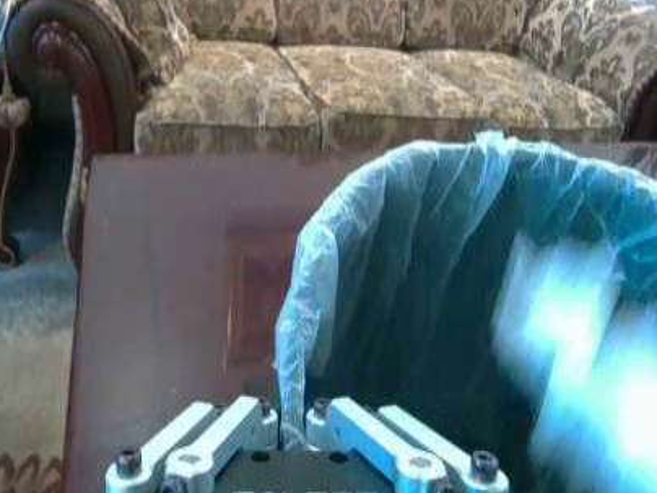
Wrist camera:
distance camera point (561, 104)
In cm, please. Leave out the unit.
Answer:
181.4
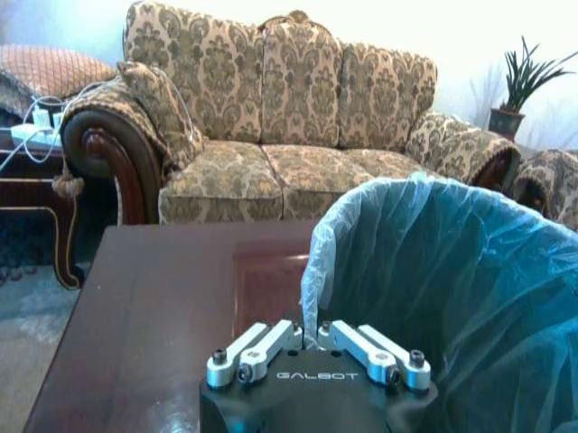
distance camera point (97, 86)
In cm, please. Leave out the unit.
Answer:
128.3
